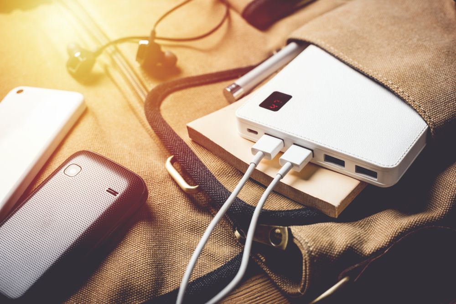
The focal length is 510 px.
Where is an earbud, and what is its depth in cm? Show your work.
Position in the image: (154, 54)
Endpoints: (138, 46), (174, 65)
Apparent size = sqrt((174 - 138)^2 + (65 - 46)^2) = 41 px
Real size: about 2.3 cm
Distance = focal length * real size / apparent size = 510 * 2.3 / 41 = 28.6 cm
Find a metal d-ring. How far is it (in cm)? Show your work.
Position in the image: (179, 177)
Endpoints: (166, 159), (193, 193)
Apparent size = sqrt((193 - 166)^2 + (193 - 159)^2) = 43 px
Real size: about 2.0 cm
Distance = focal length * real size / apparent size = 510 * 2.0 / 43 = 23.7 cm
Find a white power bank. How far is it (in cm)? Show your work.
Position in the image: (336, 119)
Endpoints: (258, 89), (421, 150)
Apparent size = sqrt((421 - 258)^2 + (150 - 89)^2) = 174 px
Real size: about 7.4 cm
Distance = focal length * real size / apparent size = 510 * 7.4 / 174 = 21.7 cm
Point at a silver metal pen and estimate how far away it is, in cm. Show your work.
Position in the image: (261, 71)
Endpoints: (225, 97), (306, 45)
Apparent size = sqrt((306 - 225)^2 + (97 - 45)^2) = 96 px
Real size: about 5.2 cm
Distance = focal length * real size / apparent size = 510 * 5.2 / 96 = 27.6 cm
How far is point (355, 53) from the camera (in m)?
0.244
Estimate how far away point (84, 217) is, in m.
0.210
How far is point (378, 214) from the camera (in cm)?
21.4
